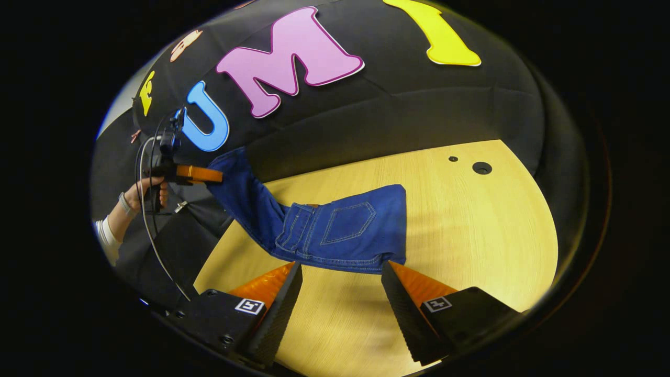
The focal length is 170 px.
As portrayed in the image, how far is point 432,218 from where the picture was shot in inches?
11.56

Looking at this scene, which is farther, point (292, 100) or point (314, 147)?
point (314, 147)

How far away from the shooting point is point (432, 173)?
38.1cm

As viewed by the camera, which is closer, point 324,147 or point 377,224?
point 377,224

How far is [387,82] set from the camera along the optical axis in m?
0.308

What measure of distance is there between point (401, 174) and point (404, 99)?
0.762 feet

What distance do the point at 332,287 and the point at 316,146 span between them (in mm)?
469

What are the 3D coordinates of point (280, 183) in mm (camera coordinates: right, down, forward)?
(-261, -49, 762)

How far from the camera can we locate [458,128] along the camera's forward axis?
0.353 meters

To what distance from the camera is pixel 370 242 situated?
0.275 meters

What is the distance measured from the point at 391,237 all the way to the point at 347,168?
1.254 feet

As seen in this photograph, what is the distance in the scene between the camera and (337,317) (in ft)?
0.738

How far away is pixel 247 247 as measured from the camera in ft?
1.688

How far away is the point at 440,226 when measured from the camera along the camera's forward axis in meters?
0.271

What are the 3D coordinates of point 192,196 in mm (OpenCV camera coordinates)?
(-922, 29, 785)

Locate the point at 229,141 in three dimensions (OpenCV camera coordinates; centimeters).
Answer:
(-42.9, -23.5, 54.6)

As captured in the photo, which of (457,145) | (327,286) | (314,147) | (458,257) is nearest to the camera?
(458,257)

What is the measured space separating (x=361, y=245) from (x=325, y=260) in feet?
0.295

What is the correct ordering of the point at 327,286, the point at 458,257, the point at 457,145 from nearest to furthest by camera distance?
the point at 458,257 < the point at 327,286 < the point at 457,145

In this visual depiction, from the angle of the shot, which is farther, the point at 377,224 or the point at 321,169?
the point at 321,169

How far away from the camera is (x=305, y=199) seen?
0.567 m

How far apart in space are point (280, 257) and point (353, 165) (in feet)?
1.378

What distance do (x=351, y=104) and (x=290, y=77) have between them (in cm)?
18.7
